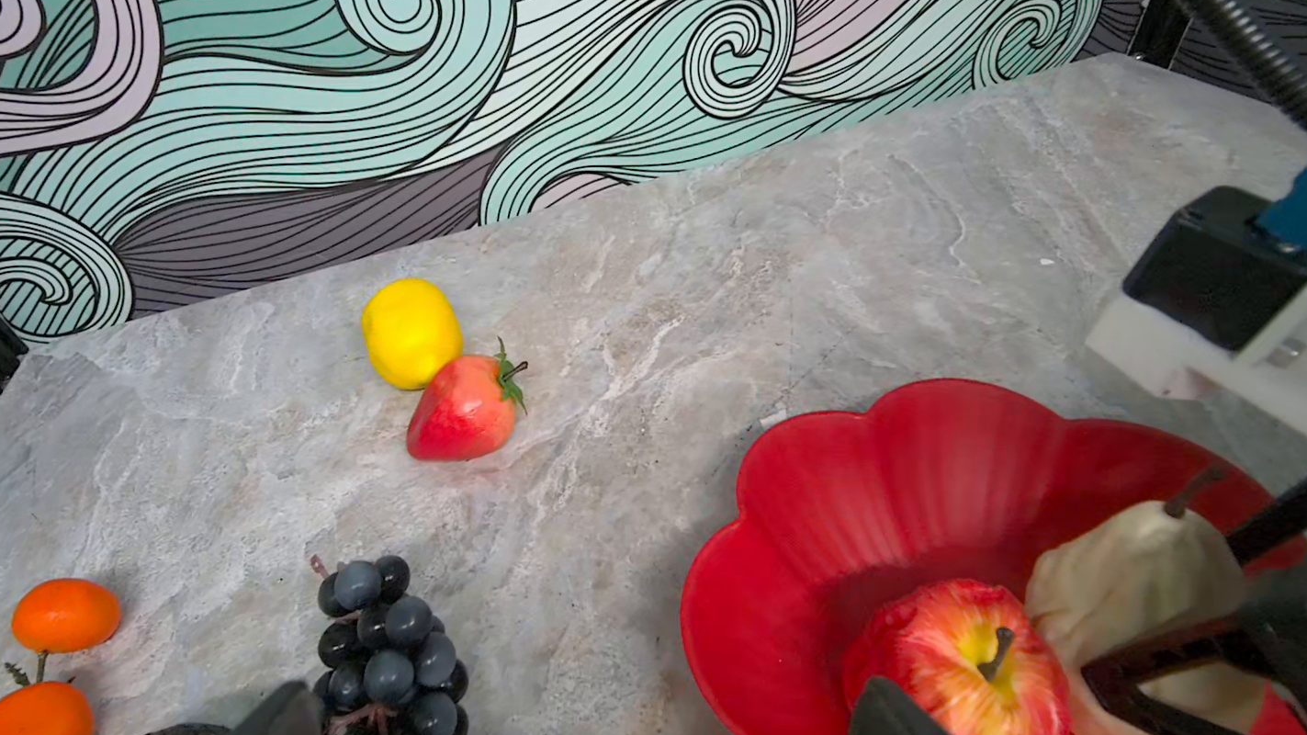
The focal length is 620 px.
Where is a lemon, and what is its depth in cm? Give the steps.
Pixel: (408, 324)
Opposite edges: (372, 365), (446, 299)
Apparent size = √((446 − 372)² + (365 − 299)²) = 99 px
True size ≈ 6.4 cm
Distance = focal length × true size / apparent size = 620 × 6.4 / 99 = 40.1 cm
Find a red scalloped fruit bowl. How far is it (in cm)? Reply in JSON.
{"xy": [940, 485], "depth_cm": 30.5}
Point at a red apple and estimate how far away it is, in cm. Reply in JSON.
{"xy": [953, 642], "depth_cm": 21.7}
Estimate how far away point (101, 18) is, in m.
0.446
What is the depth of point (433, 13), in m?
0.497
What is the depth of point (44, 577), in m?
0.372
